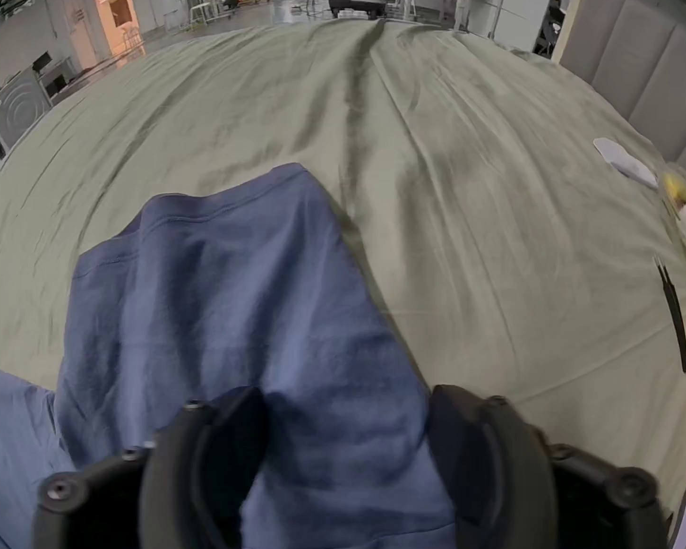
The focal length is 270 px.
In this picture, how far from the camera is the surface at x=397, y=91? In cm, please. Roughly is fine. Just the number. 22
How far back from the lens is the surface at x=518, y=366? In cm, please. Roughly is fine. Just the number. 11
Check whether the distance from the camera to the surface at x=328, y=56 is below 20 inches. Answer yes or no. Yes.
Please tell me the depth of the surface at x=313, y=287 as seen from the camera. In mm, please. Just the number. 123
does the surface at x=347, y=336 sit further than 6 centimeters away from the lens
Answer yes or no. Yes.
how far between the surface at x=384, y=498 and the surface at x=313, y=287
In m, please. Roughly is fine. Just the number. 0.10
